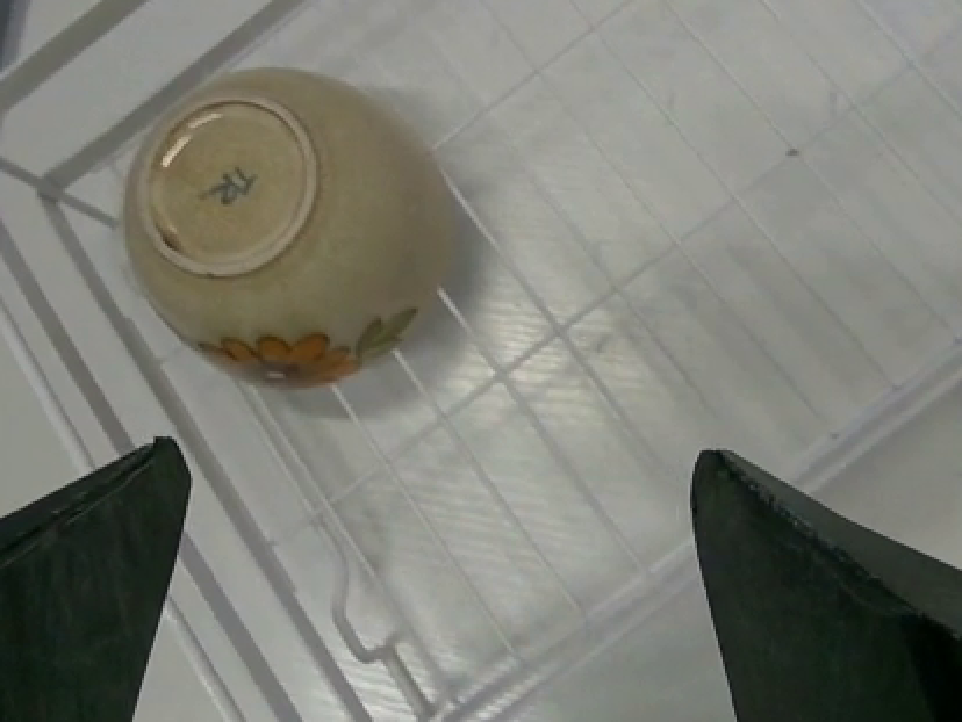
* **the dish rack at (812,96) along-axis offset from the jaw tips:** 23.7 cm.
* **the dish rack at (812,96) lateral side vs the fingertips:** Right.
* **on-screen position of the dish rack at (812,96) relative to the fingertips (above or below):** Above.
